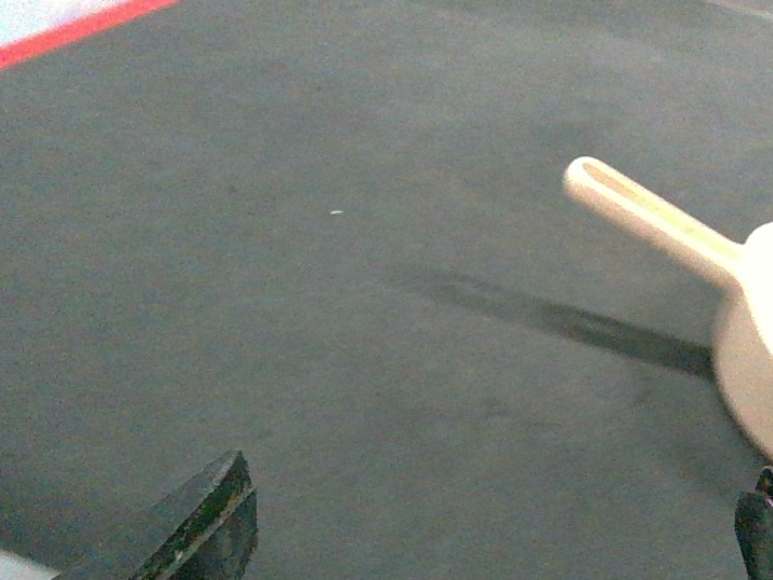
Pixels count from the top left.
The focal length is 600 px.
- Along whichever side is longest, how long is the beige handle near 595,183?
- It measures roughly 4.6 inches.
